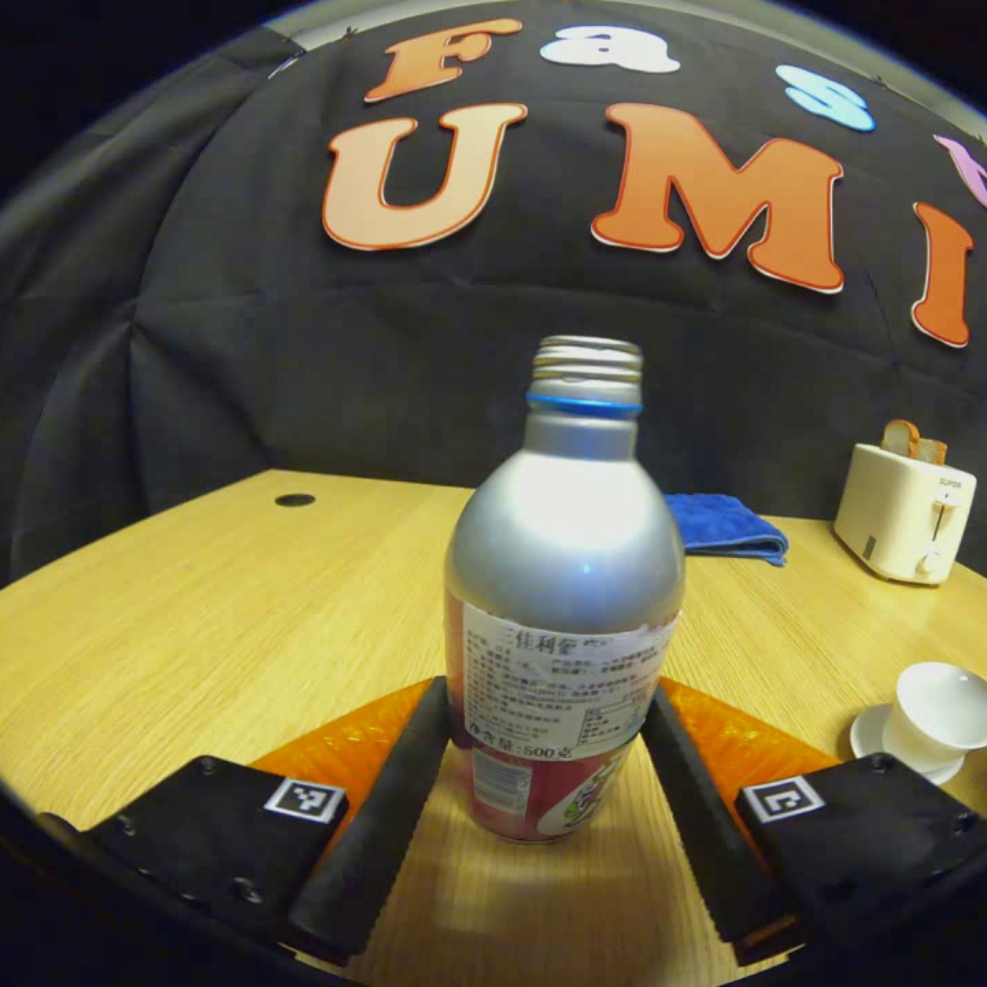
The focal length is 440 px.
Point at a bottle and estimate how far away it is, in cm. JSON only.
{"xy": [564, 590], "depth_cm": 8.8}
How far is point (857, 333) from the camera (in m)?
0.478
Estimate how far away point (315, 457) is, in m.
0.612
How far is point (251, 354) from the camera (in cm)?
53.9
